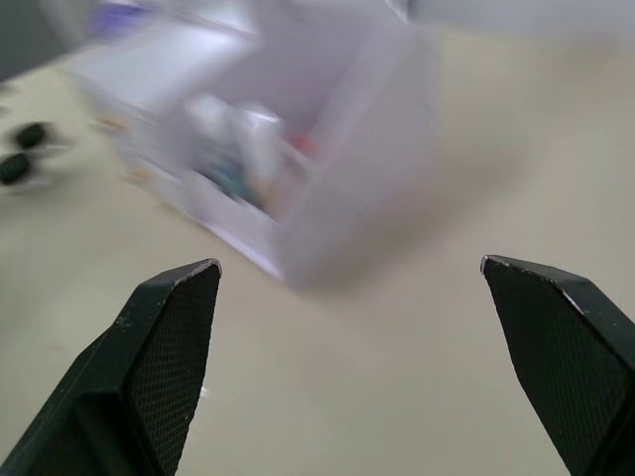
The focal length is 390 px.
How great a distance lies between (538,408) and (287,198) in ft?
0.71

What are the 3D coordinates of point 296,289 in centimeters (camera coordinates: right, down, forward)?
(-1.8, 4.4, 31.1)

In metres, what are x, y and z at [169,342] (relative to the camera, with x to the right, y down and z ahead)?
(-0.026, 0.019, 0.068)

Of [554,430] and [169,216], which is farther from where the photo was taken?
[169,216]

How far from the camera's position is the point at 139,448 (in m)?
0.06

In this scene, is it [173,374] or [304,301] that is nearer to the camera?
[173,374]

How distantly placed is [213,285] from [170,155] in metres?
0.26

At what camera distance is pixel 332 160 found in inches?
10.43

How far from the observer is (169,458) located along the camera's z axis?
0.07m

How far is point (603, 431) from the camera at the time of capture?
0.197 ft

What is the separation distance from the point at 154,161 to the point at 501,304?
1.128ft

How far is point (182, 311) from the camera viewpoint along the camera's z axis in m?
0.07

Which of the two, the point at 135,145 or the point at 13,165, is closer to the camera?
the point at 135,145

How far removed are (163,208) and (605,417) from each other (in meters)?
0.41

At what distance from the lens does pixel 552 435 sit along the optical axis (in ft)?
0.24

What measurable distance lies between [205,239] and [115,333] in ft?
1.03

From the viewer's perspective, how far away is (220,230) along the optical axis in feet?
1.16

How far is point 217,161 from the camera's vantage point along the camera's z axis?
1.015 feet

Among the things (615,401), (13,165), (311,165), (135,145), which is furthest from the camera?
(13,165)

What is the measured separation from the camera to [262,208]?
0.30 meters

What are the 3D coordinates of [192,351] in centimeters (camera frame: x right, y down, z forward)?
(-2.6, 2.4, 8.0)

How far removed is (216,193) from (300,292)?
0.337 feet

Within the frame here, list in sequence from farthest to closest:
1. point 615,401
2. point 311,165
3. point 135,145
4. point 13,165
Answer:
point 13,165
point 135,145
point 311,165
point 615,401
